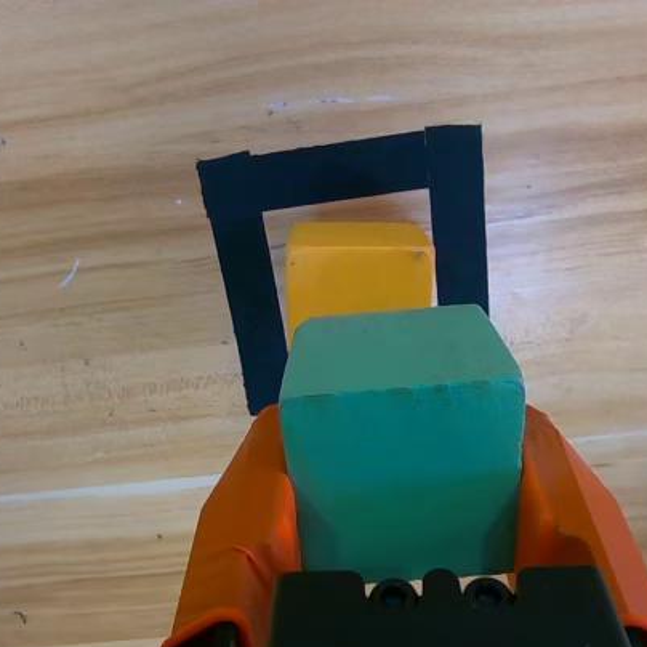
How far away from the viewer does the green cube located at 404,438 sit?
around 109 millimeters

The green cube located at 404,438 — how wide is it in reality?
around 42 millimeters

